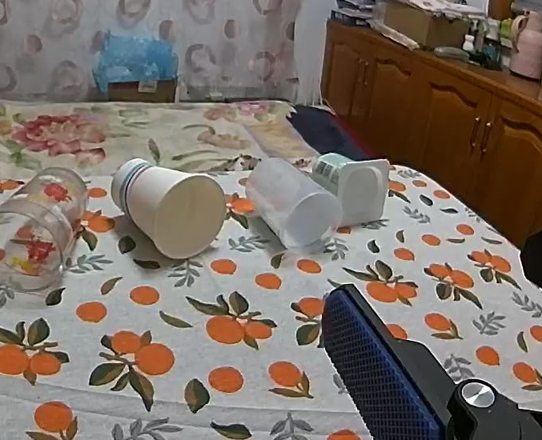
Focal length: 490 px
The frosted plastic cup near (291, 203) — depth?
Answer: Looks like 40.2 cm.
The white paper cup near (175, 207) — depth?
Answer: Looks like 36.6 cm.
The wooden cabinet near (495, 126) — depth?
Answer: Looks like 151.4 cm.
